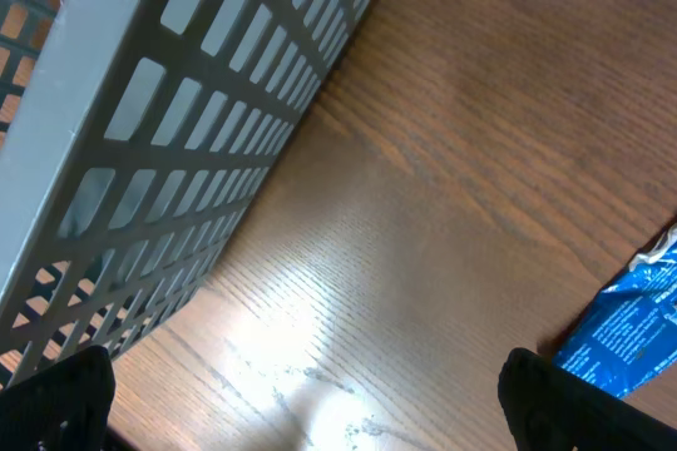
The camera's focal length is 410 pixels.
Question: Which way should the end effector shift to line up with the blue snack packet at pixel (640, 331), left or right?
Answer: right

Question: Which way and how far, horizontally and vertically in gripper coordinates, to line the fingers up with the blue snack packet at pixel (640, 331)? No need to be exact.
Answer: 23 cm to the right, 11 cm down

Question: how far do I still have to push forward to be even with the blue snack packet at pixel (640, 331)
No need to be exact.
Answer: 14 cm

